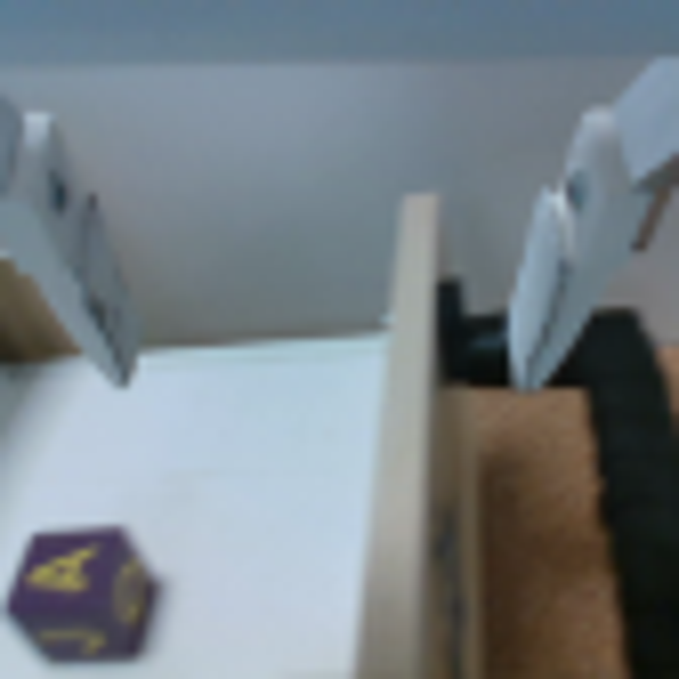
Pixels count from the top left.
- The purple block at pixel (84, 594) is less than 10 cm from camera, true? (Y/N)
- N
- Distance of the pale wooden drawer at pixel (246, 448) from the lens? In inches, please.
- 14.7 in
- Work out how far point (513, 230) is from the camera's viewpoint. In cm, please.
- 48.0 cm
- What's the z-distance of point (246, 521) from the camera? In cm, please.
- 34.2 cm
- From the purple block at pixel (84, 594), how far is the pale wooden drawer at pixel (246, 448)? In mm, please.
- 104 mm
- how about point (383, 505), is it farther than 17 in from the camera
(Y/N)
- N
